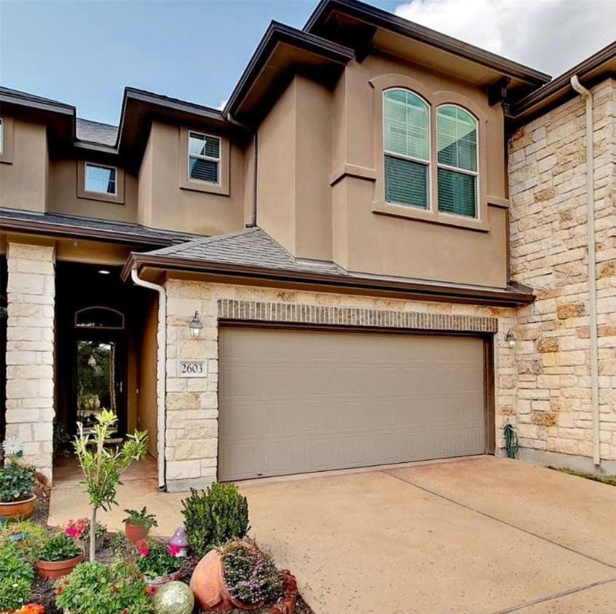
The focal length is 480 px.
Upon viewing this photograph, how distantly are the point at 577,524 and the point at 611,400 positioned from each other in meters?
2.66

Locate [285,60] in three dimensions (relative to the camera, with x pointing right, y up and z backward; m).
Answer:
(-0.34, 3.74, -7.26)

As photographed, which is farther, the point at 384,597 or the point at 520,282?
the point at 520,282

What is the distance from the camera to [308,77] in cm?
757

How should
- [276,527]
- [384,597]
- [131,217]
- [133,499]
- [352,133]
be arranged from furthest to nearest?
1. [131,217]
2. [352,133]
3. [133,499]
4. [276,527]
5. [384,597]

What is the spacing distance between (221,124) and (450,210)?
4612 millimetres

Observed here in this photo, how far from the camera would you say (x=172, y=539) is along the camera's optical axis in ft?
12.4

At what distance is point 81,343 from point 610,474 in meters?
9.25

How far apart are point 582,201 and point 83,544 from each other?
7965 millimetres

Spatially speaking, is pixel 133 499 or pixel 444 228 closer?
pixel 133 499

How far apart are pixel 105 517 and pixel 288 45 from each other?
657cm

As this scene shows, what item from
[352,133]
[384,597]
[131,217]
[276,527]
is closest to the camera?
[384,597]

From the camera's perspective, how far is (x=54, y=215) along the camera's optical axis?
343 inches

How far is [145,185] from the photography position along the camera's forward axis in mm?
9297

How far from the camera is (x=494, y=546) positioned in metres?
4.34

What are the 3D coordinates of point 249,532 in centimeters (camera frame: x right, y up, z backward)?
(-56, -218, -462)

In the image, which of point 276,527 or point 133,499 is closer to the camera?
point 276,527

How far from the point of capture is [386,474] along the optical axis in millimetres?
6957

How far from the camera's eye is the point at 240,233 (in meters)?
7.93

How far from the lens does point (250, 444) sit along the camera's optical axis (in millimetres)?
6637

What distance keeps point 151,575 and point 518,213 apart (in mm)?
8031

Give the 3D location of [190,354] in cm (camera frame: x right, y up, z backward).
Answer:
(-153, -62, -621)

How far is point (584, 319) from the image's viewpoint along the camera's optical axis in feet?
24.1
